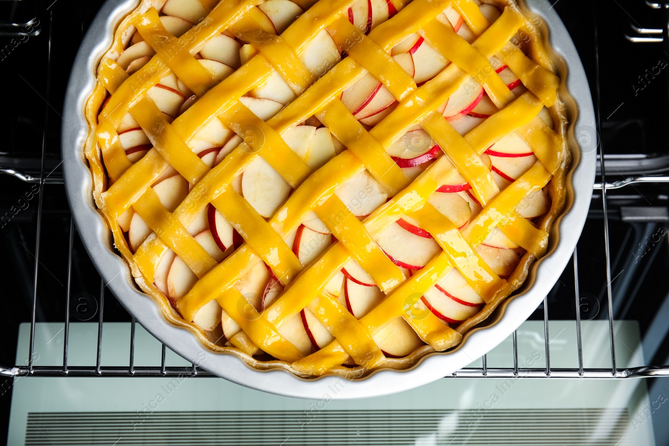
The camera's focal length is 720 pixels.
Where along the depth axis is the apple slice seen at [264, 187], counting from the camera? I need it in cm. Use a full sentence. In camera coordinates, the apple slice seen at [264, 187] has a depth of 38.6 cm.
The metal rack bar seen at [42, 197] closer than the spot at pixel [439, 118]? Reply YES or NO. NO
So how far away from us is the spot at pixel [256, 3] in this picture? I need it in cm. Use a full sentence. From where the picture was taken, the spot at pixel [256, 3] is about 40.4 cm away.
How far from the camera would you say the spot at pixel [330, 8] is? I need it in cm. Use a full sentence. The depth at the spot at pixel [330, 8] is 39.6 cm.
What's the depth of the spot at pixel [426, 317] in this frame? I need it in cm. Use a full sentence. The camera sees the spot at pixel [426, 317] at a depth of 38.8 cm.
